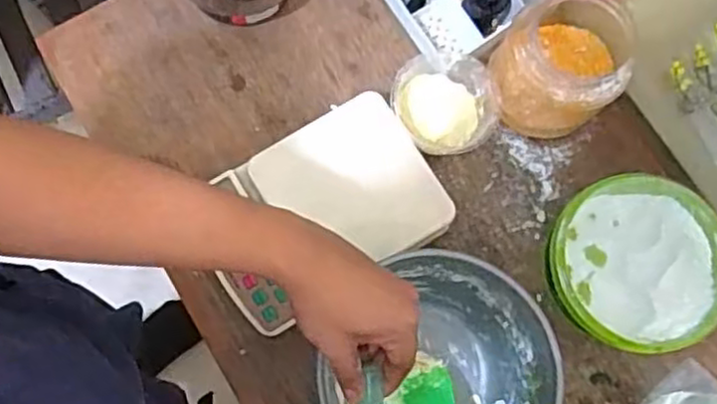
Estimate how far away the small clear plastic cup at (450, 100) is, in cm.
70.7
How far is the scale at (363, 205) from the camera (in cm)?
68.7
